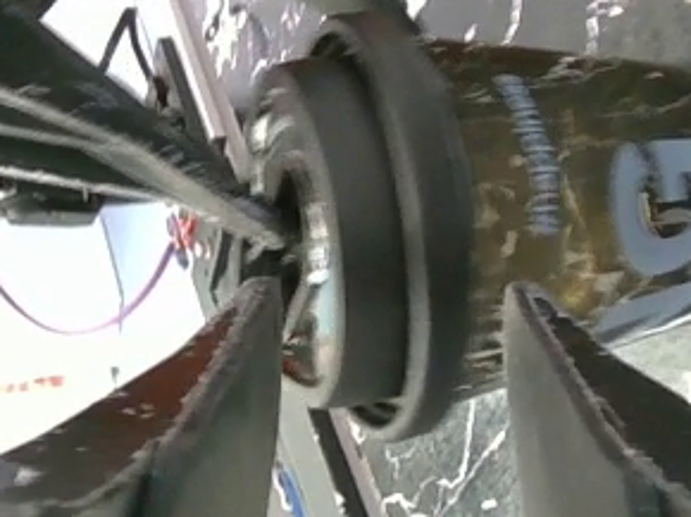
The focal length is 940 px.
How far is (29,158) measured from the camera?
20.6 centimetres

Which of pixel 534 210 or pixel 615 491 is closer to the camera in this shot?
pixel 615 491

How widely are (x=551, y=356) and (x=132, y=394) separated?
46 millimetres

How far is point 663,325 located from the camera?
208 mm

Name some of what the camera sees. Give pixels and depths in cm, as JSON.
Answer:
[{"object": "cup", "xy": [611, 189], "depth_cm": 17.7}]

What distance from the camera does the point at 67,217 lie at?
2.023 ft

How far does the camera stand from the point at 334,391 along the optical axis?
177 millimetres

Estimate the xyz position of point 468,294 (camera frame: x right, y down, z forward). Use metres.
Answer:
(0.021, 0.006, 0.159)

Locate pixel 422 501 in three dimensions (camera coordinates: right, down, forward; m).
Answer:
(0.033, 0.101, 0.400)

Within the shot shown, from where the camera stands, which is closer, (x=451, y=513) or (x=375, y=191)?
(x=375, y=191)

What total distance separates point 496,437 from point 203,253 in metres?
0.373

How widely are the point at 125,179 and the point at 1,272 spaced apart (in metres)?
0.824

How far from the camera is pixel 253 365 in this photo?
0.370 feet

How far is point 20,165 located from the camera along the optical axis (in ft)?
0.685

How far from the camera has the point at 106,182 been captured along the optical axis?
0.208 m

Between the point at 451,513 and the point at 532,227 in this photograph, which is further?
the point at 451,513

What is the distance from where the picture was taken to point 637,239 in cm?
18.1
